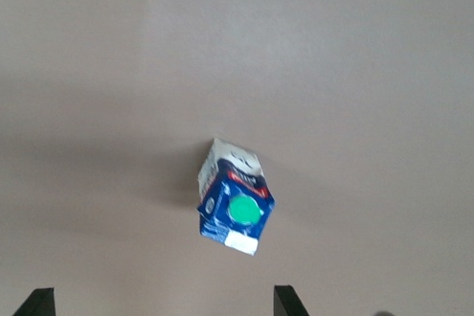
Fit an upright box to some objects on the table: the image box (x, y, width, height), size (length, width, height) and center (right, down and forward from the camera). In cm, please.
blue milk carton: [197, 139, 78, 116]; [8.7, 7.6, 20.4]; [-1.3, 3.5, 52.7] cm

